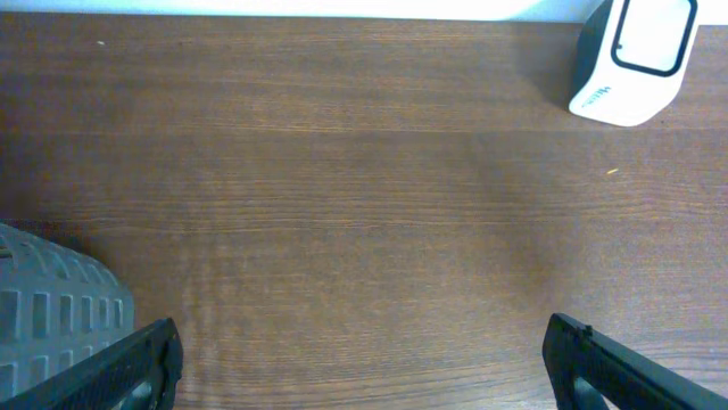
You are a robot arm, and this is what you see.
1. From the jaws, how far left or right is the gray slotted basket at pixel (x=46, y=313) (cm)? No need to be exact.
Left by 18 cm
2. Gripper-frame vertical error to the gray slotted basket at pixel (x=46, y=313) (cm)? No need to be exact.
Down by 8 cm
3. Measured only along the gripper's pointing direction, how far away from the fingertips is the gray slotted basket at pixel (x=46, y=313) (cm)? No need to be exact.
9 cm
